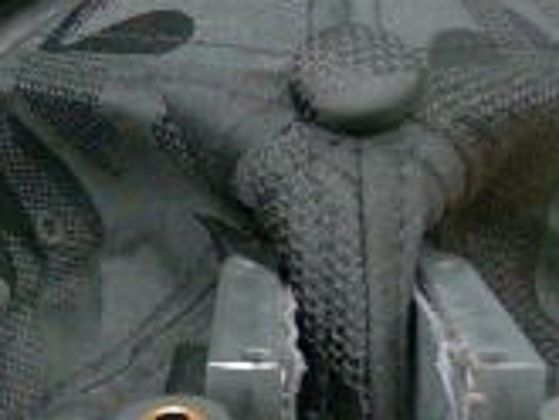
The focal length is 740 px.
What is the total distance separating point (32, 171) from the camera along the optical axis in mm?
127

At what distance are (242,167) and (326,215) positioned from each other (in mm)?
13

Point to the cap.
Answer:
[340,69]

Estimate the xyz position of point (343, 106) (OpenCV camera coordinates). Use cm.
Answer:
(0.8, -1.3, 9.5)

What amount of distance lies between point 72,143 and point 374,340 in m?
0.060

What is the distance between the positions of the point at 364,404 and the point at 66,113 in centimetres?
6.4

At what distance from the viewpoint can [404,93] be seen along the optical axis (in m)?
0.096

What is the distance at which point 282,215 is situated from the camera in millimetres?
93

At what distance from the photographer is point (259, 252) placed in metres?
0.099

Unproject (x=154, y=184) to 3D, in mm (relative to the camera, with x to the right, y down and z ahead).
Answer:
(-19, -4, 114)

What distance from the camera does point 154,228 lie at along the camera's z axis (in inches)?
4.61

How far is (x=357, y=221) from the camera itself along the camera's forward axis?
0.091m

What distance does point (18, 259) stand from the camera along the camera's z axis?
0.451 ft

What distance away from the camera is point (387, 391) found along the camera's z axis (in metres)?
0.088

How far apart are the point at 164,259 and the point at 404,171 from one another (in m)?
0.042
